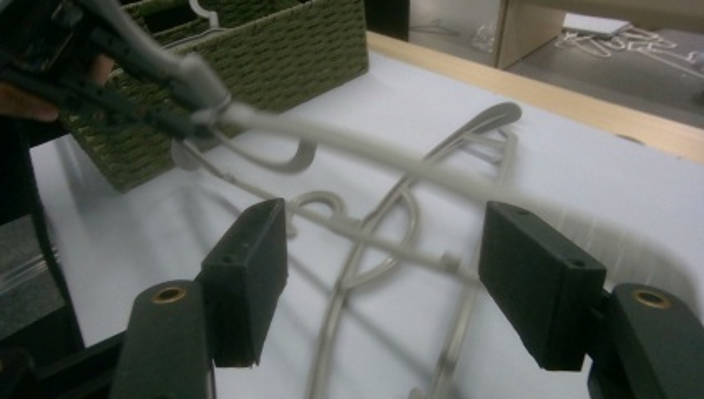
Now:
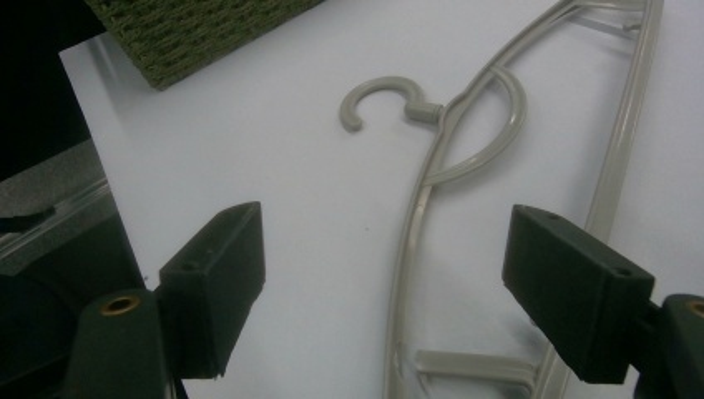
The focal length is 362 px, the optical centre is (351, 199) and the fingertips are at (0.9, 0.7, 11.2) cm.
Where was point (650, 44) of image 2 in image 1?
[509, 167]
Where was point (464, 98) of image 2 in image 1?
[376, 214]
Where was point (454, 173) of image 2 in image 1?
[365, 278]
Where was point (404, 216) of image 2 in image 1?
[324, 314]
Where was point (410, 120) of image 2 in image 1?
[335, 230]
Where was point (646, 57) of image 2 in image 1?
[506, 178]
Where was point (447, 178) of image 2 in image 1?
[359, 282]
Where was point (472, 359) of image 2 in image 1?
out of view
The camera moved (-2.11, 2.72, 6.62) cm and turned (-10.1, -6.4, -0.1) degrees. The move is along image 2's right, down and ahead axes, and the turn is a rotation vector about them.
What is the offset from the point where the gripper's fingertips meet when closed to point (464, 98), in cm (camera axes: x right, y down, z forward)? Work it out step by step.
In image 1: (376, 214)
Lens distortion: small
Without the rotation = (376, 214) rotated by (10.1, 6.4, 0.1) degrees = (418, 150)
Disparity in y = 150 − 98 = 52 px
Pixels from centre = 150 − 199 = -49 px
Depth = (focal length × move down − pixels from centre × move ahead) ÷ disparity = (362 × 2.72 − (-49) × 6.62) ÷ 52 = (984.64 − (-324.38)) ÷ 52 = 1309.02 ÷ 52 = 25.2 cm
Right of the camera = (x − centre x) × depth ÷ focal length = (464 − 351) × 25.2 ÷ 362 = 7.9 cm
Down from the camera = (y − centre y) × depth ÷ focal length = (98 − 199) × 25.2 ÷ 362 = -7.0 cm
From the fingertips = (right, down, depth) − fingertips = (7.9, -7.0, 25.2) − (0.9, 0.7, 11.2) = (7.0, -7.7, 14.0) cm
If I closed now, would that point be between the fingertips? no
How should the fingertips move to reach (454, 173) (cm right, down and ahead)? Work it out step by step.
In image 1: (365, 278)
Lens distortion: small
Without the rotation = (365, 278) rotated by (10.1, 6.4, 0.1) degrees = (405, 213)
Disparity in x = 405 − 454 = -49 px
Pixels from centre = 405 − 351 = 54 px
Depth = (focal length × move right − pixels from centre × move ahead) ÷ disparity = (362 × (-2.11) − 54 × 6.62) ÷ (-49) = (-763.82 − 357.48) ÷ (-49) = -1121.3 ÷ (-49) = 22.9 cm
Right of the camera = (x − centre x) × depth ÷ focal length = (454 − 351) × 22.9 ÷ 362 = 6.5 cm
Down from the camera = (y − centre y) × depth ÷ focal length = (173 − 199) × 22.9 ÷ 362 = -1.6 cm
From the fingertips = (right, down, depth) − fingertips = (6.5, -1.6, 22.9) − (0.9, 0.7, 11.2) = (5.6, -2.3, 11.7) cm
If I closed now, would that point be between the fingertips? no
